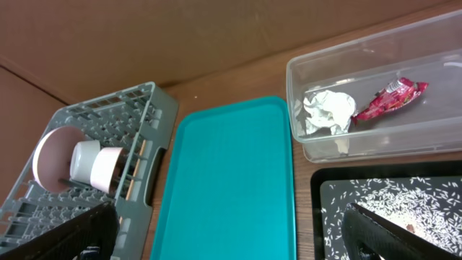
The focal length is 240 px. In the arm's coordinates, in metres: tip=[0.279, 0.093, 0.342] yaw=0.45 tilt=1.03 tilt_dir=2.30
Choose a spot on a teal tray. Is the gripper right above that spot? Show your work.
Teal tray: at (227, 217)
Where the gripper would land: (323, 255)
Error right in the image ≈ -0.173 m
Error up in the image ≈ 0.072 m
Image right, in the arm's axes = (cos(yaw), sin(yaw)) = (cos(0.45), sin(0.45)) = (0.900, 0.435)
Image up, in the arm's axes = (-sin(yaw), cos(yaw)) = (-0.435, 0.900)
Move = error right · image right + error up · image up = -0.173 · (0.900, 0.435) + 0.072 · (-0.435, 0.900) = (-0.187, -0.010) m
Goal = tip + move = (0.279, 0.093) + (-0.187, -0.010) = (0.092, 0.083) m
Distance to move = √((-0.187)² + (-0.010)²) = 0.187 m
Lined up (within 0.02 m)? 0.187 ≥ 0.02, so no
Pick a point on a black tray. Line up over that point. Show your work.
Black tray: at (438, 169)
Where the gripper would land: (323, 255)
Error right in the image ≈ 0.185 m
Error up in the image ≈ 0.111 m
Image right, in the arm's axes = (cos(yaw), sin(yaw)) = (cos(0.45), sin(0.45)) = (0.900, 0.435)
Image up, in the arm's axes = (-sin(yaw), cos(yaw)) = (-0.435, 0.900)
Move = error right · image right + error up · image up = 0.185 · (0.900, 0.435) + 0.111 · (-0.435, 0.900) = (0.118, 0.180) m
Goal = tip + move = (0.279, 0.093) + (0.118, 0.180) = (0.397, 0.273) m
Distance to move = √(0.118² + 0.180²) = 0.215 m
Already lined up (within 0.02 m)? 0.215 ≥ 0.02, so no
